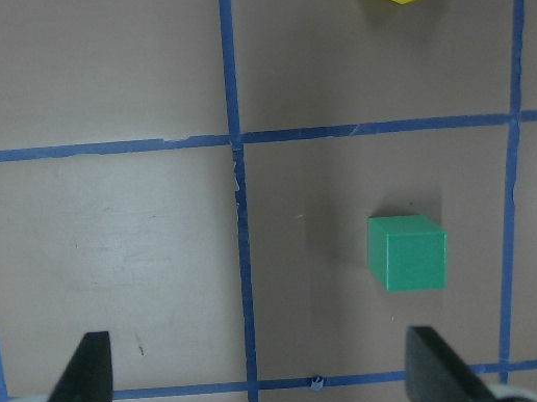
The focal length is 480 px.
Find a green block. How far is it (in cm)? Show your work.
Pixel: (407, 245)
Edges: (368, 252), (446, 252)
Size in the image = 446 - 368 = 78 px
Physical size ~ 6.3 cm
Depth = focal length * physical size / size in the image = 480 * 6.3 / 78 = 38.8 cm
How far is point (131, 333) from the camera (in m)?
0.45
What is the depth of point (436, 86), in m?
0.41
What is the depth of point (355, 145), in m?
0.42
